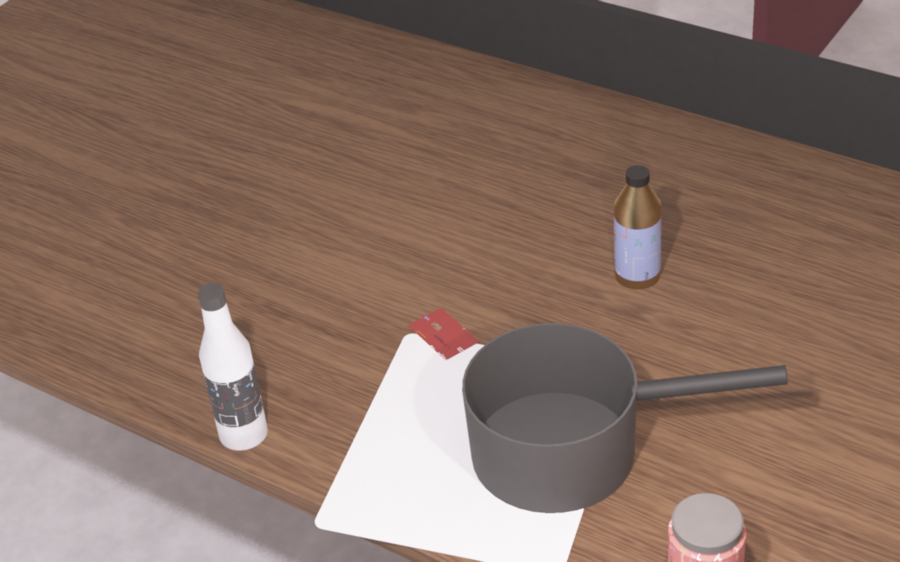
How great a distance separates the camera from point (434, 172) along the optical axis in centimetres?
235.0

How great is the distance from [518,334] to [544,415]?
0.371 feet

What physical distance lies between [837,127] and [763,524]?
711 mm

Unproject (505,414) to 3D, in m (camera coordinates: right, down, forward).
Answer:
(0.067, 0.163, 1.960)

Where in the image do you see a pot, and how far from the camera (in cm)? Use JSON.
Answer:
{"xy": [564, 406], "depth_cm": 196.3}

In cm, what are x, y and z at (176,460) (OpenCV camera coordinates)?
(-50.2, 32.9, 295.2)

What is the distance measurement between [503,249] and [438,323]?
16.9 centimetres

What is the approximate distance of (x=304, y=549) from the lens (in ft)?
9.086

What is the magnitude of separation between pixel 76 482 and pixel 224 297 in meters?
1.228

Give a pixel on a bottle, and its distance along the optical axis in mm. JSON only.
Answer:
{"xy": [230, 374], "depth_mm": 1874}

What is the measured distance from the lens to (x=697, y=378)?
180.8 cm

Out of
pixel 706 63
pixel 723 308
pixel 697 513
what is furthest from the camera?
pixel 706 63

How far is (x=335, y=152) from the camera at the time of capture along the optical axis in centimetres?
240.7

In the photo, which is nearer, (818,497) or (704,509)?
(704,509)

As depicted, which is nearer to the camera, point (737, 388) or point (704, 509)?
point (704, 509)

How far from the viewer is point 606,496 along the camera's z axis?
6.072 ft

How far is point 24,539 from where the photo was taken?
2.834 m

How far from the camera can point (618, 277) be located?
2129mm

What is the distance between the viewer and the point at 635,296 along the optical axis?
2.111 meters
